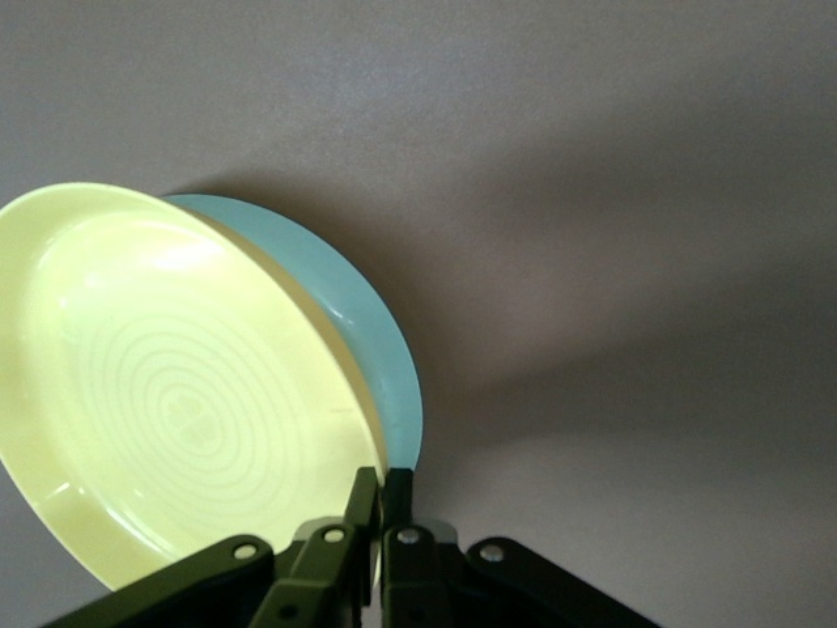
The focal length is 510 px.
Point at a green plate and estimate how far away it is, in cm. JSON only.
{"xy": [381, 340], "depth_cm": 19.2}
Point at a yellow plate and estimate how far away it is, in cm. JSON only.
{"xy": [170, 391], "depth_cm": 18.7}
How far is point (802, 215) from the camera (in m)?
0.164
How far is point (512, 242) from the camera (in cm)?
18.6
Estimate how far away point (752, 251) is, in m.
0.170
